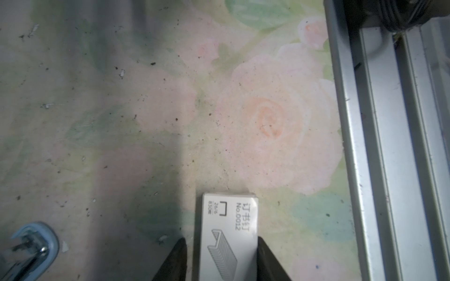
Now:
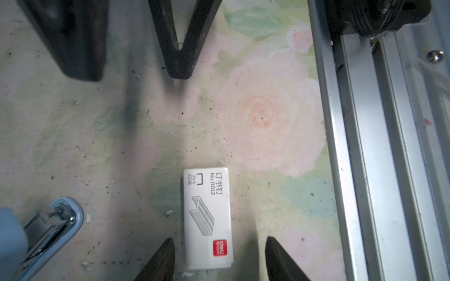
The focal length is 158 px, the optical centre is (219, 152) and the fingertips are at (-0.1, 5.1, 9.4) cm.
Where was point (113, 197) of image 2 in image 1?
[95, 221]
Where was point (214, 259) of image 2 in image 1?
out of view
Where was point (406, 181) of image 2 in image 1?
[430, 199]
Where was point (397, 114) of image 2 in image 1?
[422, 122]
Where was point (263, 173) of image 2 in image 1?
[272, 191]
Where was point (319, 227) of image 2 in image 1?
[336, 252]
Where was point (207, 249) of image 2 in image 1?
out of view
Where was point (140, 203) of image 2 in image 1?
[128, 227]
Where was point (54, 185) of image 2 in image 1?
[21, 207]
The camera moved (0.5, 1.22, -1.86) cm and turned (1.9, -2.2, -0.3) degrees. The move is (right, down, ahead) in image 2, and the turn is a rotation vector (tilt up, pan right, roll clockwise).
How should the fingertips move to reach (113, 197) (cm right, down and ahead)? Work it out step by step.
Match in image 1: (95, 221)
Lens distortion: small
Without the rotation = (95, 221) rotated by (-1.9, 2.2, 0.3) degrees = (102, 225)
Shift in y = 225 - 197 = 28 px
Pixels from centre = 225 - 152 = 73 px
Depth = (focal length * move down - pixels from centre * move ahead) / shift = (158 * 1.22 - 73 * (-1.86)) / 28 = (192.76 - (-135.78)) / 28 = 328.54 / 28 = 11.7 cm
Right of the camera ~ -7.7 cm
Down from the camera ~ 3.1 cm
From the fingertips = (right, down, depth) - fingertips = (-7.7, 3.1, 11.7) - (-0.1, 5.1, 9.4) = (-7.6, -2.0, 2.3) cm
Between the fingers? no
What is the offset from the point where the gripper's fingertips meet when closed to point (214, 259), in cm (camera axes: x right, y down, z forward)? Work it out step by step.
Match in image 1: out of view, so can't triangulate
Depth ~ 9.9 cm
Right of the camera ~ -0.3 cm
Down from the camera ~ 6.3 cm
From the fingertips = (right, down, depth) - fingertips = (-0.3, 6.3, 9.9) - (-0.1, 5.1, 9.4) = (-0.2, 1.2, 0.5) cm
Between the fingers? maybe
